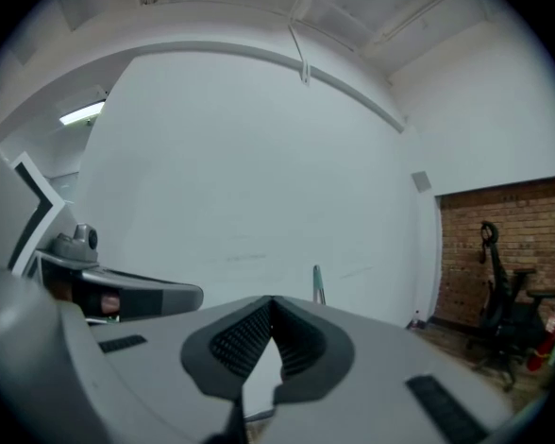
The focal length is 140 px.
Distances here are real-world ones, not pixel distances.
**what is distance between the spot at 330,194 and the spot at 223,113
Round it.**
Estimated: 56 cm.

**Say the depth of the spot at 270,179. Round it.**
Somewhere near 52 cm.

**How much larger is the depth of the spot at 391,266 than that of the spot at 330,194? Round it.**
19 cm more distance.

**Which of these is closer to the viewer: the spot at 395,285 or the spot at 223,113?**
The spot at 223,113 is the nearer one.

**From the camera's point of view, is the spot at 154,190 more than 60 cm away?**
No

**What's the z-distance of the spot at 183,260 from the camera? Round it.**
Roughly 39 cm from the viewpoint.

